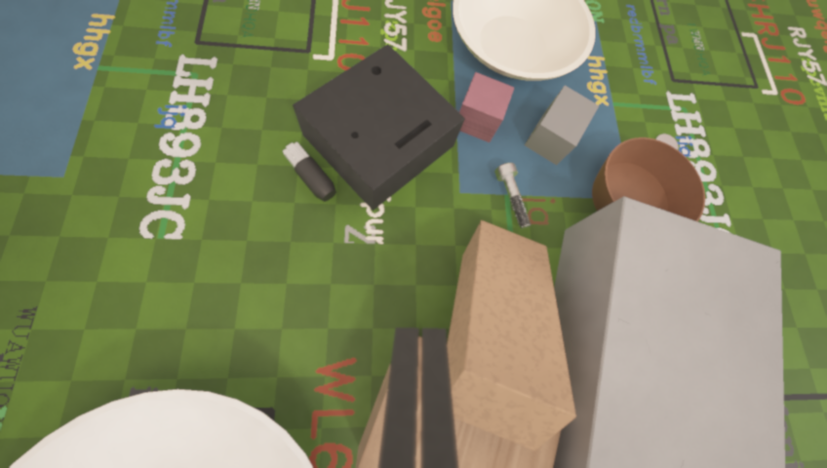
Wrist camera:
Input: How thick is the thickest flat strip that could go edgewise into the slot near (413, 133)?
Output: 0.005 m
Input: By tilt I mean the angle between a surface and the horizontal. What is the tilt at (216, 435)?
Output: 38 deg
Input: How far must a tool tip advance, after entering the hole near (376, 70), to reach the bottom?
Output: 0.005 m
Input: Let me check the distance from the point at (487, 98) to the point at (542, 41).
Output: 0.105 m
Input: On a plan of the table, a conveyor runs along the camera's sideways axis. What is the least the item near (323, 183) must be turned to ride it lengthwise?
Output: 50 deg
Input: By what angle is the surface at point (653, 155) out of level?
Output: 74 deg
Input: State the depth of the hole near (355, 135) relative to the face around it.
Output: 0.004 m
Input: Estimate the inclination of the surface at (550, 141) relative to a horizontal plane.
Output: 90 deg
